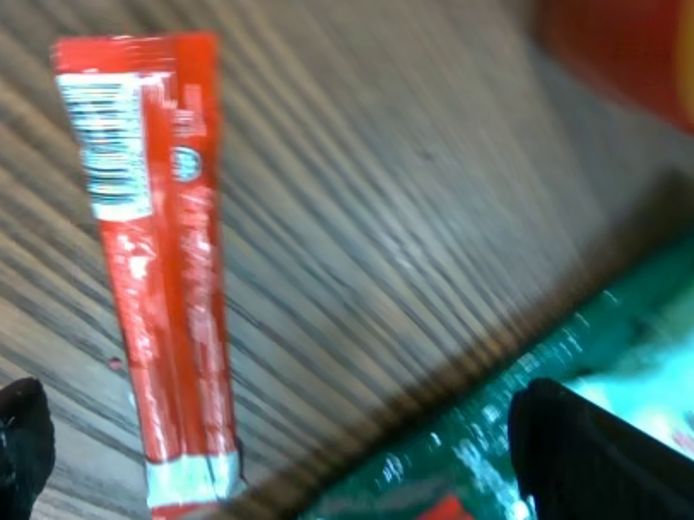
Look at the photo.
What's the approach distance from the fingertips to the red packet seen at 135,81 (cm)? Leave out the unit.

4.8

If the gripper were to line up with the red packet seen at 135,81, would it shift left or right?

left

